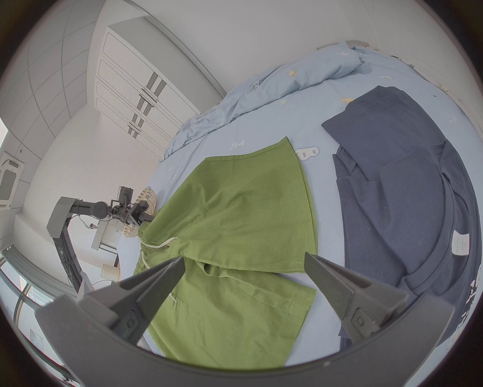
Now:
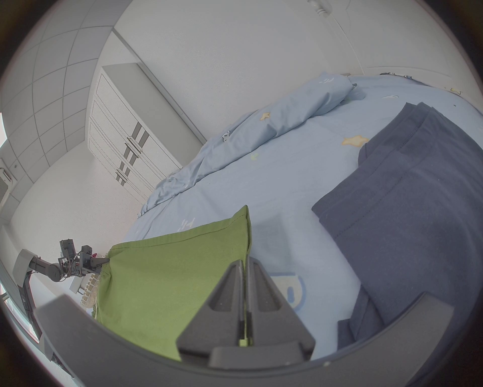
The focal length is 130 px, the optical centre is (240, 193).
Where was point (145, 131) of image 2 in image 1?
[161, 80]
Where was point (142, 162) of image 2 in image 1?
[158, 111]
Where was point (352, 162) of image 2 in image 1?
[342, 109]
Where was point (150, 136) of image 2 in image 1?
[167, 85]
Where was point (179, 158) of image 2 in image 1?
[197, 104]
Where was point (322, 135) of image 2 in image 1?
[331, 94]
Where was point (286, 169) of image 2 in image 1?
[308, 110]
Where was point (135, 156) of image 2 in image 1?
[150, 106]
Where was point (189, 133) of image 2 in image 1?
[204, 81]
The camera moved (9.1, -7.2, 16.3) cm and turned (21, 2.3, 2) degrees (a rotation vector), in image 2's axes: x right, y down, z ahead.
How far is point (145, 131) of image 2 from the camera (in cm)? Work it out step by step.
Same point in image 1: (161, 80)
Lens distortion: too large to triangulate
Depth ~ 100.3 cm
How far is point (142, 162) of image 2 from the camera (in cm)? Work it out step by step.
Same point in image 1: (158, 111)
Lens distortion: too large to triangulate
Depth ~ 128.0 cm
